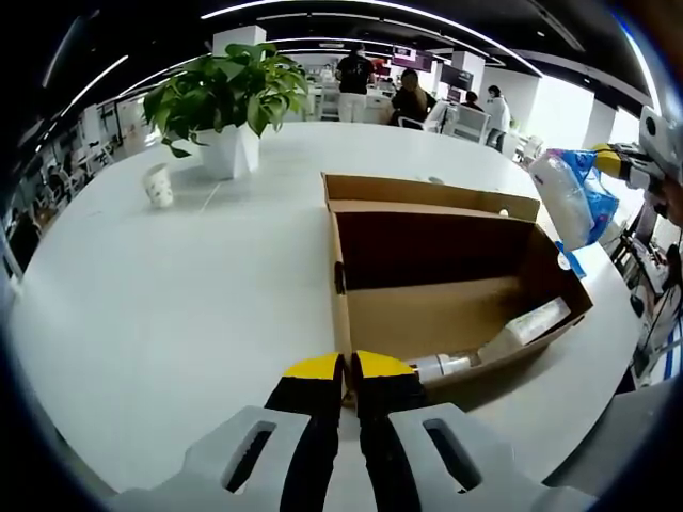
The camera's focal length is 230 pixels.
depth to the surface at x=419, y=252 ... 244 millimeters
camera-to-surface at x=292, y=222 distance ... 335 millimeters
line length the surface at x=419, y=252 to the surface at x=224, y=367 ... 240 millimeters
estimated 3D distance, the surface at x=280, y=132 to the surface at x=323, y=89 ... 2346 millimeters
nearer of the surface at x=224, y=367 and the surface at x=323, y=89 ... the surface at x=224, y=367
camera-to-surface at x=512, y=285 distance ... 261 millimeters
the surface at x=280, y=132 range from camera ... 718 millimeters
